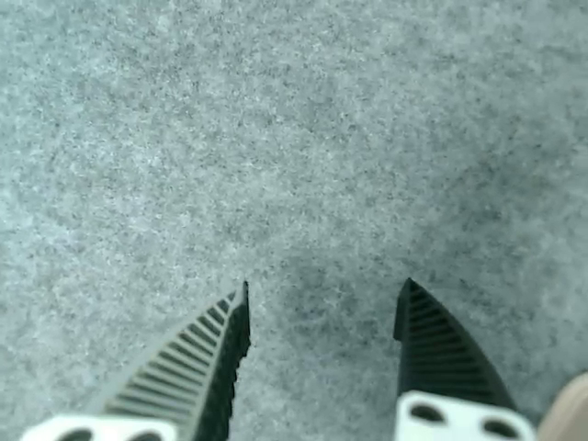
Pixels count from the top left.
Q: Distance from camera to the point at <435, 143>: does it exceed 8 cm? (yes/no)
A: Yes
Q: Of the point at <305, 39> and the point at <469, 338>, which sits deeper in the scene?
A: The point at <305, 39>
Q: Does the point at <382, 240> sit beyond the 10 cm mark from the camera? (yes/no)
A: Yes
